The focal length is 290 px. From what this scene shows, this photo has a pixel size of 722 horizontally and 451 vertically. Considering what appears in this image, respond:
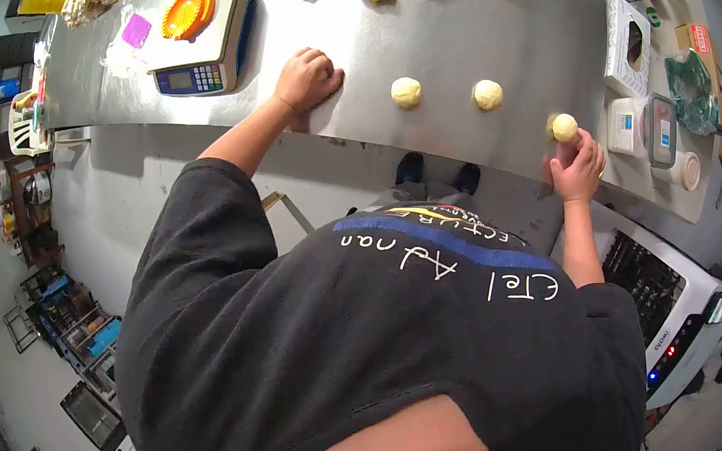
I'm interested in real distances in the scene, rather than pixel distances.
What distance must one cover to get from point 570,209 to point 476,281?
33.0cm

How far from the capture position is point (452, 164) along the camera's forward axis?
1.154 metres

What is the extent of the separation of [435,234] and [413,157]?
1170mm

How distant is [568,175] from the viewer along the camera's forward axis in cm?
37.1

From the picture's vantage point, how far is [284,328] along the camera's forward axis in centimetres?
14.5

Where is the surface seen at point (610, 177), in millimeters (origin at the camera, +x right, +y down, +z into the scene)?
(521, -95, 418)

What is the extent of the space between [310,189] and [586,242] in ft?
3.795

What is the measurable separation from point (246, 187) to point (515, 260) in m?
0.296

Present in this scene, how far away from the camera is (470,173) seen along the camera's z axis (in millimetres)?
1170

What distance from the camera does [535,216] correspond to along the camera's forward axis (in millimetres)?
1236

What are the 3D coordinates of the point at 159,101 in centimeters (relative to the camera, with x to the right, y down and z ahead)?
(-46.7, -28.0, 49.0)

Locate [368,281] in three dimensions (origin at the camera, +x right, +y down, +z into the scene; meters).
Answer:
(0.004, 0.034, 0.170)

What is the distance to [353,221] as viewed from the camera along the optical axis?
20.5 centimetres

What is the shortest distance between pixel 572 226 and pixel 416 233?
0.343m

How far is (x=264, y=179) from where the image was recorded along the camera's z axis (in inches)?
54.07

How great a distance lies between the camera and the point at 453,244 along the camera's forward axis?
201mm

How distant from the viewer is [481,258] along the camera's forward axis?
200mm
